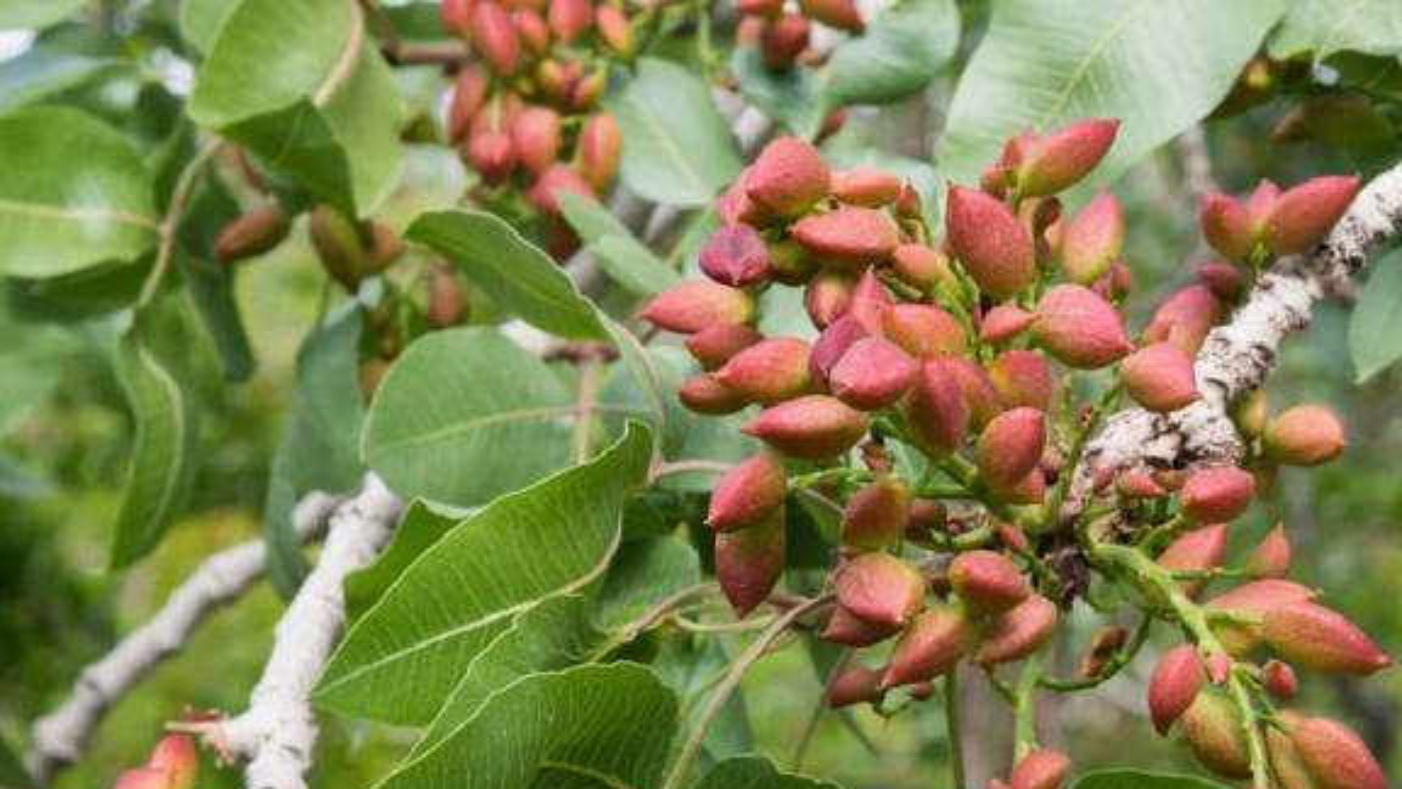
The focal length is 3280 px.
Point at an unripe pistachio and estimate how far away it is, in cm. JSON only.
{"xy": [1322, 639], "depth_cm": 49.0}
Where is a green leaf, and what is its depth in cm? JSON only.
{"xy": [512, 763], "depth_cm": 47.1}
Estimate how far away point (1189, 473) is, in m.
0.509
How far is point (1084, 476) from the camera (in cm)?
51.8
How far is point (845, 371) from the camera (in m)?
0.477
